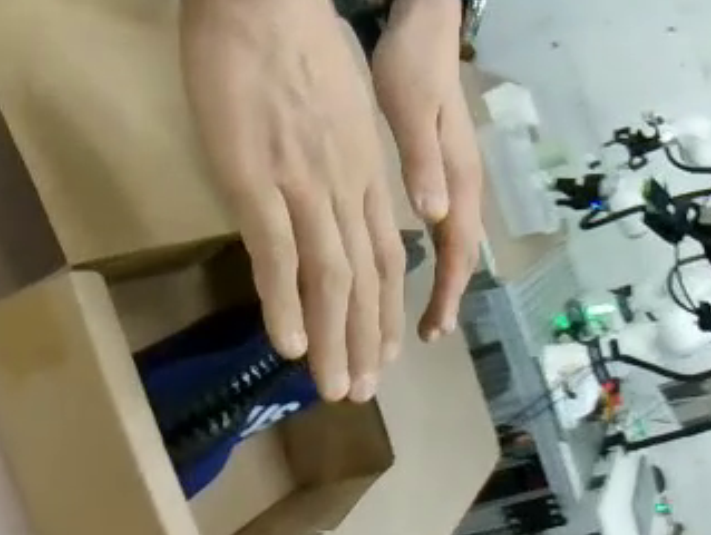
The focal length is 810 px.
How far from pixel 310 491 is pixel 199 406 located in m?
0.207

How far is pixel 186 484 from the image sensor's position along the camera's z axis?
0.379 m

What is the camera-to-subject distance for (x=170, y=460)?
36.2 cm

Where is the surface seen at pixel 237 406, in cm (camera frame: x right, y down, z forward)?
(-6.0, 6.9, 39.8)

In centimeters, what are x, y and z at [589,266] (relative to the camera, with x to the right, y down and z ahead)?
(91.0, -1.5, 306.3)

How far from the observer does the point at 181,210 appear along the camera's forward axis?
432 mm

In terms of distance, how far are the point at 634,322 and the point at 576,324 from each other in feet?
0.612

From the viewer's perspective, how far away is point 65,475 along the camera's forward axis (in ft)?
1.182

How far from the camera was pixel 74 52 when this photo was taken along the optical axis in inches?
16.97

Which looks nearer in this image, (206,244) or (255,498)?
(206,244)

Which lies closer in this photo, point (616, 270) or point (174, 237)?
point (174, 237)

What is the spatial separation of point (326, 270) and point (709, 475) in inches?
133.03

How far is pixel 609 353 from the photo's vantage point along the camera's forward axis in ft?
6.578

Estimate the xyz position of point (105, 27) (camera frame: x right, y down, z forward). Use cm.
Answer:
(-15.4, -15.1, 47.2)

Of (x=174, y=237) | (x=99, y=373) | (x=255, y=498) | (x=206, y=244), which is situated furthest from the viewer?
(x=255, y=498)

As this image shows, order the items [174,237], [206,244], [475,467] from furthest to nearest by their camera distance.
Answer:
1. [475,467]
2. [206,244]
3. [174,237]

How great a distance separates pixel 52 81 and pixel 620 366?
1.888 meters

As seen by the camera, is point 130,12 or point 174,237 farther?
point 130,12

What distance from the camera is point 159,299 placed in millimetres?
520

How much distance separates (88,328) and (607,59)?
10.013 ft

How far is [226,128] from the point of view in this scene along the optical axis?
311mm

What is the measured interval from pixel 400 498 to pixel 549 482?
51.03 inches

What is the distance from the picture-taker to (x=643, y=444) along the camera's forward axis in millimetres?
2325
